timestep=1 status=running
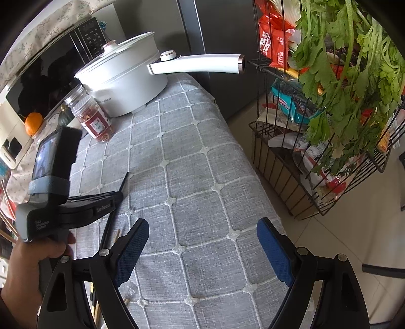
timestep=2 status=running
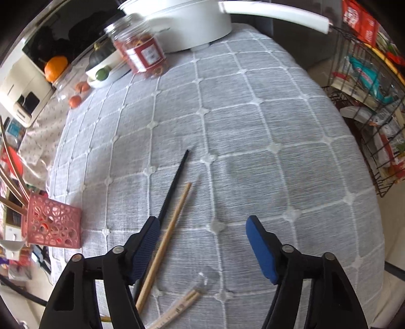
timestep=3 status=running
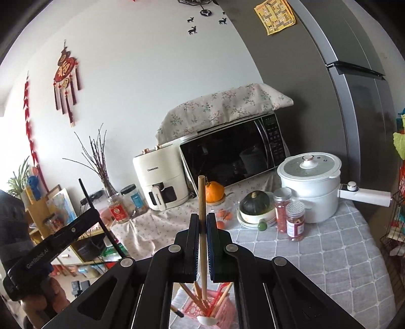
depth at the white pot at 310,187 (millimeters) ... 366
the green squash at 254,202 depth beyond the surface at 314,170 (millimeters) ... 129
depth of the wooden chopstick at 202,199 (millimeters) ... 120
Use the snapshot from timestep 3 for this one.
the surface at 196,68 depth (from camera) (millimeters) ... 803
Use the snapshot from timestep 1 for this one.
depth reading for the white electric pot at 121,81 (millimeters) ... 260
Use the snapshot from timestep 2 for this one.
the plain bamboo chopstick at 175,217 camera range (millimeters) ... 150
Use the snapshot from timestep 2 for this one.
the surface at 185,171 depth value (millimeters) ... 166
